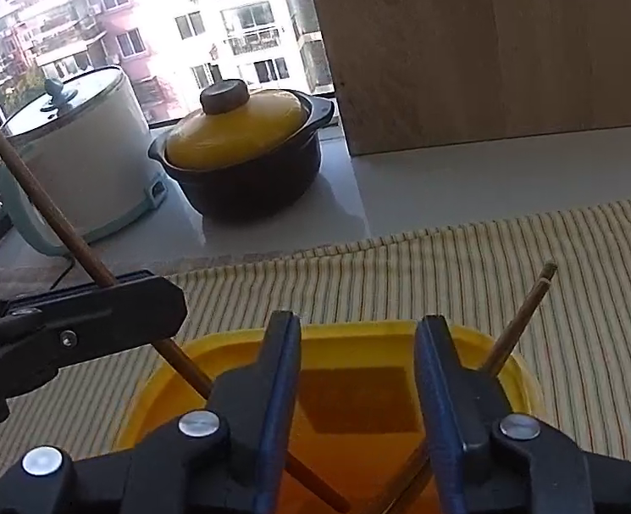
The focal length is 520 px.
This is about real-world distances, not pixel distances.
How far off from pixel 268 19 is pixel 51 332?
0.559 m

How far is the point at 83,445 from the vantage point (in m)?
0.347

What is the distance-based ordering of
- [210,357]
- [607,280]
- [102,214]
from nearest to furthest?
[210,357] → [607,280] → [102,214]

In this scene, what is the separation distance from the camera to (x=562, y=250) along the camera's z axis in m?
0.364

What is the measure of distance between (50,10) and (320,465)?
0.686 meters

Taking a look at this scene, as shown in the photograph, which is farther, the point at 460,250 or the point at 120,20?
the point at 120,20

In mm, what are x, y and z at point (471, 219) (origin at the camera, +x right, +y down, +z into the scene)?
(133, -31, 433)

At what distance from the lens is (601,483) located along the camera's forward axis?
0.234ft

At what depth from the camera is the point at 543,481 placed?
68 mm

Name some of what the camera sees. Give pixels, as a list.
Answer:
- yellow tub (337, 483)

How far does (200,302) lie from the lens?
435 millimetres

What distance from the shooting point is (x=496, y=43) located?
0.450 metres

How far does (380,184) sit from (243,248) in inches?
5.81

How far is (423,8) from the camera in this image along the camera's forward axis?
44.4cm

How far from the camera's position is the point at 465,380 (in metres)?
0.097

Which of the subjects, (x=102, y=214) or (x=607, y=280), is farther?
(x=102, y=214)

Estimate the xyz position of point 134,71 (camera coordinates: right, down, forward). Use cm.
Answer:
(-25.5, -24.9, 66.0)

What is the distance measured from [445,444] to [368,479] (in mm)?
189
